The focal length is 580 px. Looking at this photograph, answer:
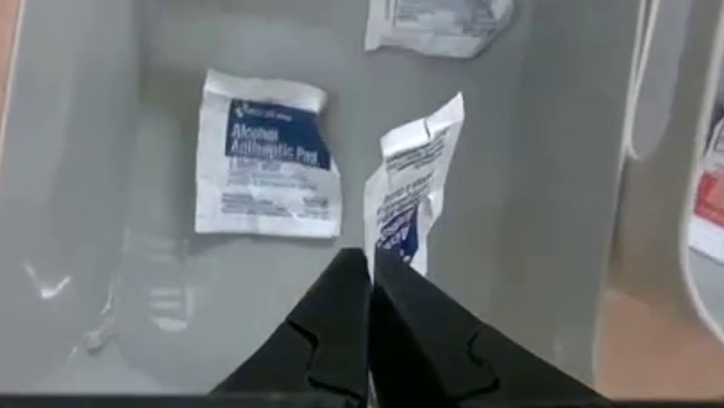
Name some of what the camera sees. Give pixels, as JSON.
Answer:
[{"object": "blue-white sachet", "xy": [413, 187]}]

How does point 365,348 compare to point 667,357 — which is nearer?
point 365,348

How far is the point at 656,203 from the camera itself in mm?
137

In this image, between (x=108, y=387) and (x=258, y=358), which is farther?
(x=108, y=387)

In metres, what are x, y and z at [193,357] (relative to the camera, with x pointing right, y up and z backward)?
(-0.055, -0.050, -0.187)

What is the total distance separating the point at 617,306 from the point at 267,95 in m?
0.140

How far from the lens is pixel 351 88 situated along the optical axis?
0.191m

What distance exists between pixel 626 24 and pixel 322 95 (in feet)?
0.291

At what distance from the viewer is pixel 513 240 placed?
0.194 m

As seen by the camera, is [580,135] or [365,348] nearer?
[365,348]

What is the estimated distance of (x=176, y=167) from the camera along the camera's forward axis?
0.183 m

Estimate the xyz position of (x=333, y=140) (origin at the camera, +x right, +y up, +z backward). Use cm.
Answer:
(-1.0, 2.1, -19.1)

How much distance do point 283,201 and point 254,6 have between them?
64 mm

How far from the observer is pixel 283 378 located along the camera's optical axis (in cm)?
6.0

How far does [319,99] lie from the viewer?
0.188 metres

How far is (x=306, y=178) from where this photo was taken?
0.612ft

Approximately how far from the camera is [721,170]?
0.209 m

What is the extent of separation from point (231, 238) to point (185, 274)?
1.9 centimetres
